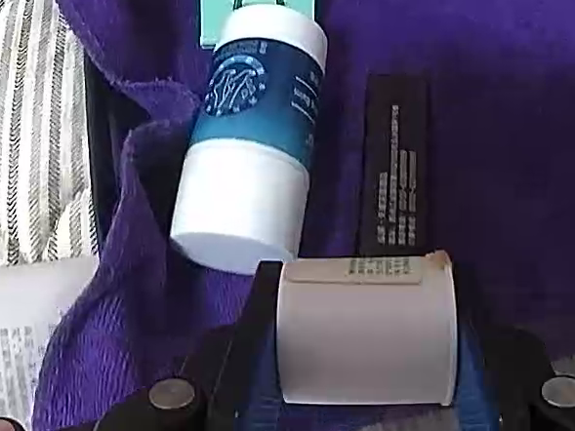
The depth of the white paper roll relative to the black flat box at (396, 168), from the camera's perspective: closer.
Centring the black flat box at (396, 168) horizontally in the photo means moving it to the left.
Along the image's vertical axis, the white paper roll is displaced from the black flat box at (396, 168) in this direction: down.
